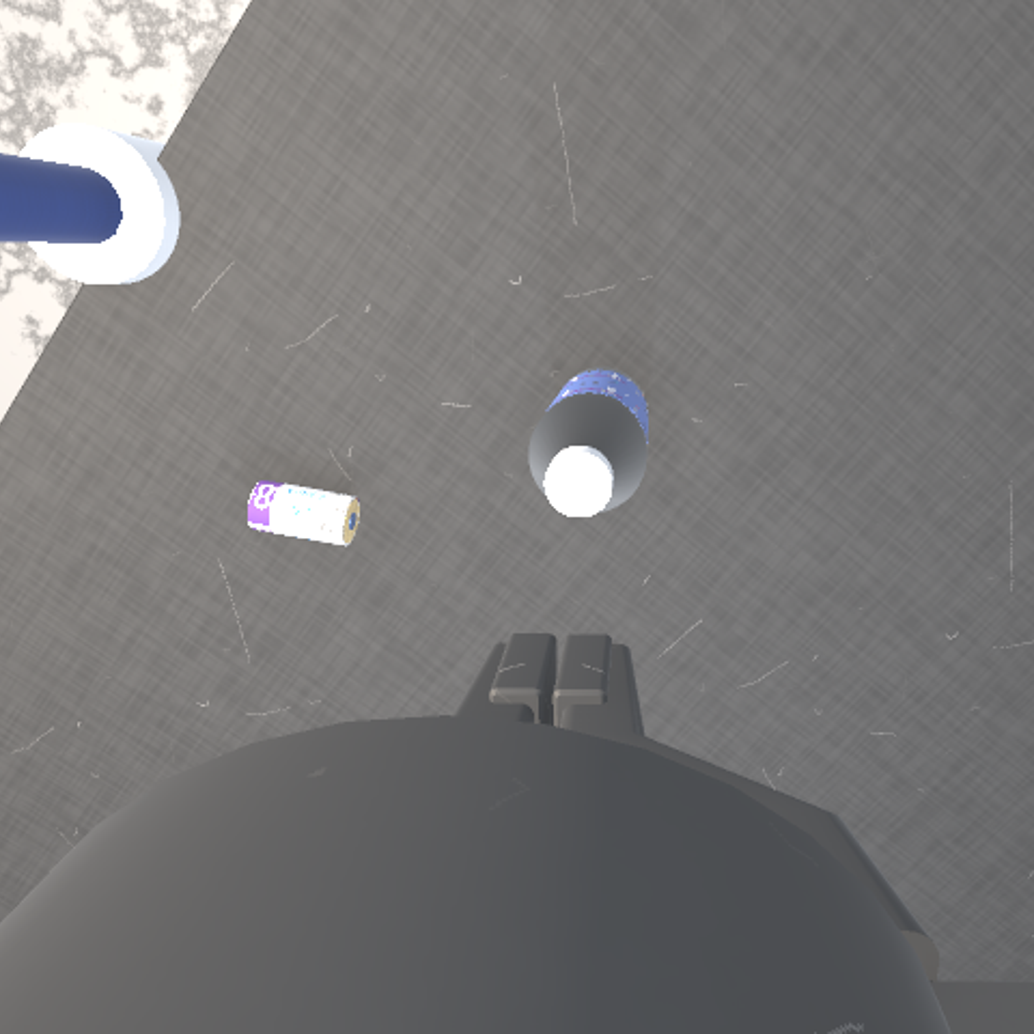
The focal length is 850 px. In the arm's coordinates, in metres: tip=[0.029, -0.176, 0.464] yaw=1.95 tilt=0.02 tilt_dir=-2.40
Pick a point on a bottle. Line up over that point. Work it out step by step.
Bottle: at (589, 436)
Going straight down, the gripper lands at: (634, 347)
Offset right in the picture ≈ -0.018 m
Offset up in the picture ≈ -0.026 m
Picture right, in the arm's axes = (cos(yaw), sin(yaw)) = (cos(1.95), sin(1.95)) = (-0.370, 0.929)
Picture up, in the arm's axes = (-sin(yaw), cos(yaw)) = (-0.929, -0.370)
Move = offset right × picture right + offset up × picture up = -0.018 × (-0.370, 0.929) + (-0.026) × (-0.929, -0.370) = (0.031, -0.007) m
New position = tip + move = (0.029, -0.176) + (0.031, -0.007) = (0.060, -0.183) m
Length of the move = √(0.031² + (-0.007)²) = 0.032 m
Lined up already (within 0.02 m)? 0.032 ≥ 0.02, so no
